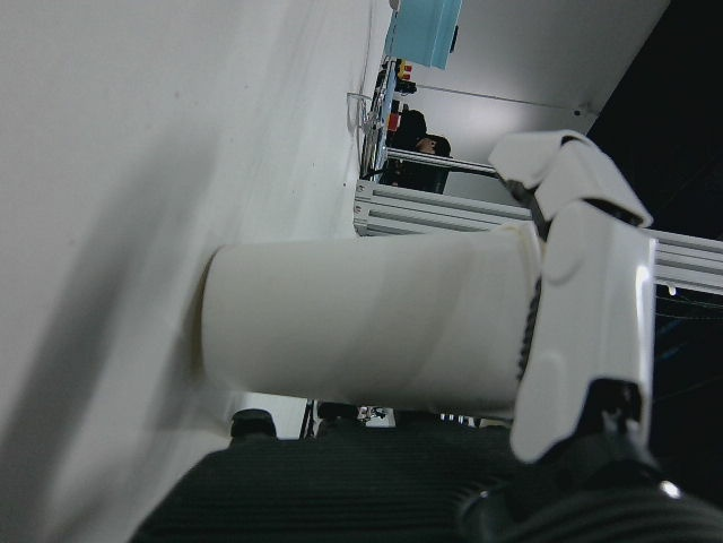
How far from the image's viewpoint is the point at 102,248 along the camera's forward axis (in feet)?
0.370

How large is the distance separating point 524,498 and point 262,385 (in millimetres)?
88

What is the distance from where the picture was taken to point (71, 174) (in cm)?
9.8

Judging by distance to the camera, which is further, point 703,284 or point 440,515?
point 703,284

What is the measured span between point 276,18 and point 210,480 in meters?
0.192

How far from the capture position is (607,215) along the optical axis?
0.080 meters

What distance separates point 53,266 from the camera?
0.097 meters

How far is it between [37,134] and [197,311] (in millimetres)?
69

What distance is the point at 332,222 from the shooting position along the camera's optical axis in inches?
20.26

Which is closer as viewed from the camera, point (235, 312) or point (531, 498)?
point (531, 498)

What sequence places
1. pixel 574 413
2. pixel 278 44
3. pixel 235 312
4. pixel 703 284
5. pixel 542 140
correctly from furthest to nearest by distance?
pixel 703 284 > pixel 278 44 > pixel 235 312 > pixel 542 140 > pixel 574 413

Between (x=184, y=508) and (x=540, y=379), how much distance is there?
54 millimetres

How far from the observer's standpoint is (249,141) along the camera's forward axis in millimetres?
204

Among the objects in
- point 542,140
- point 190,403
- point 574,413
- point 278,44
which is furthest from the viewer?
point 278,44

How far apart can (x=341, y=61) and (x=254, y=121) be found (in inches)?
8.89

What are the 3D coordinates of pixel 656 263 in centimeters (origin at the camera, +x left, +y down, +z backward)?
(-36.1, -1.5, -64.3)

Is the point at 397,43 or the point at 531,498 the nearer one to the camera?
the point at 531,498

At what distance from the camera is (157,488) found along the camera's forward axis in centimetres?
16.7

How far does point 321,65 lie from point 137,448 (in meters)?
0.254

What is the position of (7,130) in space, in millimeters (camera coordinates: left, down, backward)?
(55, -22, -80)

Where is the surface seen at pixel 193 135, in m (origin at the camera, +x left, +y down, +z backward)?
(0.049, -0.040, -0.150)

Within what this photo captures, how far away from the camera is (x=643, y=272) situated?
77 millimetres

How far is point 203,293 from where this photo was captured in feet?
0.482
